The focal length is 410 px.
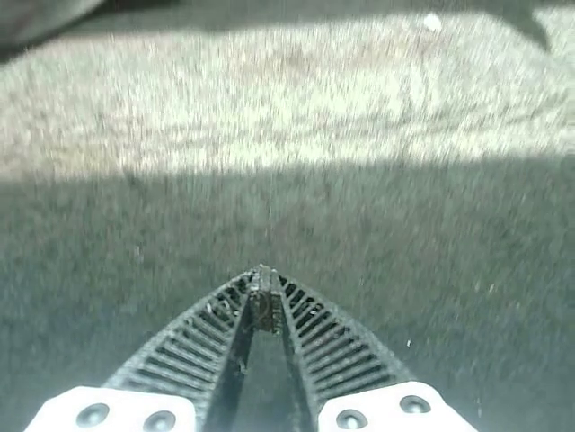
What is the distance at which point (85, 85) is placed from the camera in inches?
8.23

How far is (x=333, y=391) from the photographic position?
0.083 m

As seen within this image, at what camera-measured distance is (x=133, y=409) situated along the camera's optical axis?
7.3cm

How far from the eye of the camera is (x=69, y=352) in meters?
0.163

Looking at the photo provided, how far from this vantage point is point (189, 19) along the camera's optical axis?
22.3 cm

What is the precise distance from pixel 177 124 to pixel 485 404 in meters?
0.178

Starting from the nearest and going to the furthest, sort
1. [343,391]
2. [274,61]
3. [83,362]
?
[343,391] < [83,362] < [274,61]

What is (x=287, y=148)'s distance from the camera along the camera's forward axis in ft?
0.637

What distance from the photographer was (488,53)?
0.213 m

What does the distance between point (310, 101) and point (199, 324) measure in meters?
0.135

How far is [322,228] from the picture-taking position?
0.180 m

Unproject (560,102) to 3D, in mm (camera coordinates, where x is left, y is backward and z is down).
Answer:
(-137, -201, -53)

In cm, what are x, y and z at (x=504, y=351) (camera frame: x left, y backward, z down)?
(-8.7, -16.1, 5.6)

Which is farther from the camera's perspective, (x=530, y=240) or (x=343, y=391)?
(x=530, y=240)

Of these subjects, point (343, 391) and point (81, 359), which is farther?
point (81, 359)

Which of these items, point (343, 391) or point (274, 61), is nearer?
point (343, 391)

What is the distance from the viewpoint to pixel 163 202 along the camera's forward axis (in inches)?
7.30

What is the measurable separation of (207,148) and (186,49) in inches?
2.39

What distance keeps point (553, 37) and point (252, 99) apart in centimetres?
16.4

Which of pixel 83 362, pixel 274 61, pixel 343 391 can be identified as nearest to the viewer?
pixel 343 391

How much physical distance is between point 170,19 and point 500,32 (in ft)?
0.582

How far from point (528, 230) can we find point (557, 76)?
8.7cm

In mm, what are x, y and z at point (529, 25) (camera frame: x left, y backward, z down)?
(-132, -218, -99)
